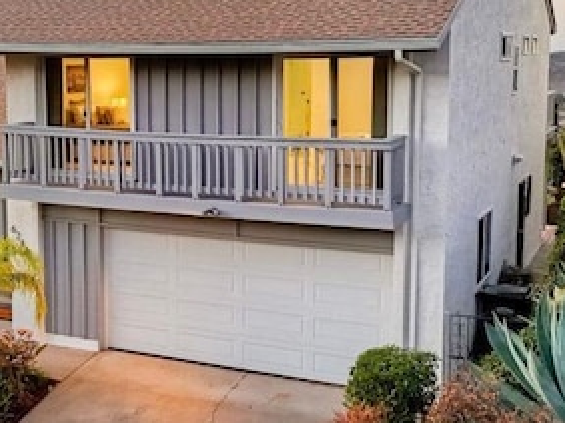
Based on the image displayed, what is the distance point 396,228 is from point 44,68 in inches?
256

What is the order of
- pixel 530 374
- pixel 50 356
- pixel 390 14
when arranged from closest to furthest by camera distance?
1. pixel 530 374
2. pixel 390 14
3. pixel 50 356

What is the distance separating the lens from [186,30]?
13051 mm

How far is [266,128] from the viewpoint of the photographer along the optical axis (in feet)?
44.5

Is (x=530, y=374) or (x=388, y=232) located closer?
(x=530, y=374)

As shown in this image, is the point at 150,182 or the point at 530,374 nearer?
the point at 530,374

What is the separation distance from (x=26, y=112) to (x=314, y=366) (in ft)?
20.9

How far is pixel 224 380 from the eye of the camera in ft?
45.3

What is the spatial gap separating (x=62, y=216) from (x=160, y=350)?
9.09ft

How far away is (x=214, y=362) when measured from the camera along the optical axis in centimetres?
1435

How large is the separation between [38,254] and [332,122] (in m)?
5.50

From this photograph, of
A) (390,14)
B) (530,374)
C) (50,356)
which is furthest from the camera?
(50,356)

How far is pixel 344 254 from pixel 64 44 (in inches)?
208

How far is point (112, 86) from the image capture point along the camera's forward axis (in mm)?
14837

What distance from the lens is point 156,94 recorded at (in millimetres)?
14192

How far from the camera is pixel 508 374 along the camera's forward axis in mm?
10114

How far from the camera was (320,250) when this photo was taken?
43.9 feet

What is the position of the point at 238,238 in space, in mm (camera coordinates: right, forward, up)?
(-688, 13838, -412)

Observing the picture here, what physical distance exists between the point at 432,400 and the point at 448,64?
178 inches

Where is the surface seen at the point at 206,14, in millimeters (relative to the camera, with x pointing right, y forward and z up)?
(-1155, 13518, 2997)

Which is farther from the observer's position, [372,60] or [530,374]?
[372,60]

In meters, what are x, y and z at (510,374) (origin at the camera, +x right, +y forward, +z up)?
(2.30, 9.70, -1.66)

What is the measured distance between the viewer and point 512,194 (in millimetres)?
18243
